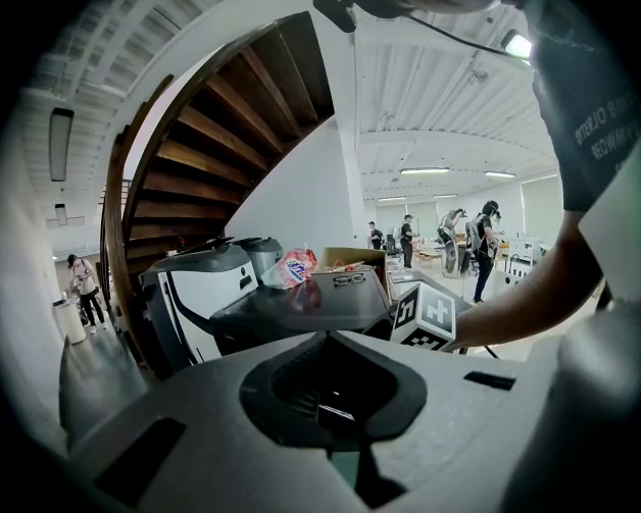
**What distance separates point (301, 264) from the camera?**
about 0.75 meters

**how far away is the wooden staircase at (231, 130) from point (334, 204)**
about 1.28 meters

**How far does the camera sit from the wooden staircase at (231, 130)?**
about 1.00 meters

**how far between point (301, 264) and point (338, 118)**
about 1.72 meters

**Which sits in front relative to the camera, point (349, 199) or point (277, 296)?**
point (277, 296)

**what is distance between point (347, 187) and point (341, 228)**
about 0.49 meters

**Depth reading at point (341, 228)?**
about 1.79 meters

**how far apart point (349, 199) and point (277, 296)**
about 1.46 meters

